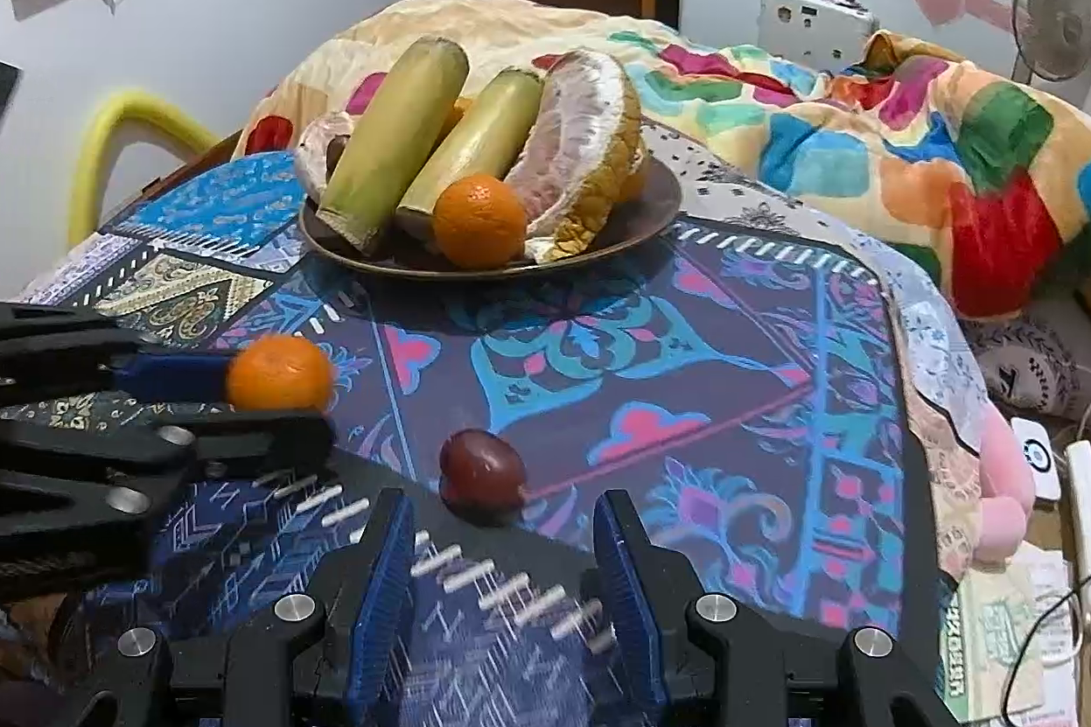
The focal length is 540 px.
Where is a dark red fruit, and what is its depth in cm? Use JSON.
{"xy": [483, 467], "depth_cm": 14.2}
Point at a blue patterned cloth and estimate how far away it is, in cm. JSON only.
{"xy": [735, 365], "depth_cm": 18.4}
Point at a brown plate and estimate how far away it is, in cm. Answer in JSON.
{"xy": [656, 207], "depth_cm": 23.9}
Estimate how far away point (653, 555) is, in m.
0.092
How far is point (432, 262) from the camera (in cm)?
22.9
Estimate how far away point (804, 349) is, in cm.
18.6
